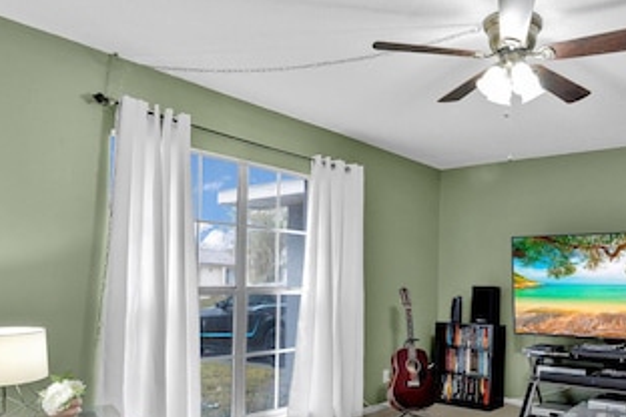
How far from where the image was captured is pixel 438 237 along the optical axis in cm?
554

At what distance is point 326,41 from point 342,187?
1742 mm

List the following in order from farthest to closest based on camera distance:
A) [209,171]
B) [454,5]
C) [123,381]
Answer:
[209,171] > [123,381] > [454,5]

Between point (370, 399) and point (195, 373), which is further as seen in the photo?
point (370, 399)

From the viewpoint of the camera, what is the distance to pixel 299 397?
13.5ft

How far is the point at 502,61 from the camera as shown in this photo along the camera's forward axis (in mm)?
2239

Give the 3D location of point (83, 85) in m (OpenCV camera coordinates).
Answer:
(-1.16, -0.63, 3.37)

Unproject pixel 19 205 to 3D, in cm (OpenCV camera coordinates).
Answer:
(-137, 2, 310)

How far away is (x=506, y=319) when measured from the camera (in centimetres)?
489

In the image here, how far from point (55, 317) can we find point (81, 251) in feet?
1.21

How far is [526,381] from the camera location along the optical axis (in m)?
4.64

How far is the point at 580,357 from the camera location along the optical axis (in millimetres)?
4008

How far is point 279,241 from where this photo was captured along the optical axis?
4362 mm

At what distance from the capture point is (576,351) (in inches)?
158

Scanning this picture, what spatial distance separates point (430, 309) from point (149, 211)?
299 cm

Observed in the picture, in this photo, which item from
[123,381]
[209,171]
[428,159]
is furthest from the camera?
[428,159]

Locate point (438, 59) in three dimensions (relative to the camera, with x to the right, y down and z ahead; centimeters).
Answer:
(70, -80, 295)

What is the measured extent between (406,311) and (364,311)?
0.47 meters

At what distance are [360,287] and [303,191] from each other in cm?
90

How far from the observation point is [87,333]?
127 inches

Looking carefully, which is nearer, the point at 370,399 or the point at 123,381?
the point at 123,381

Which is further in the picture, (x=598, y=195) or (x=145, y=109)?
(x=598, y=195)

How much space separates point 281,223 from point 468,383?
2290 mm
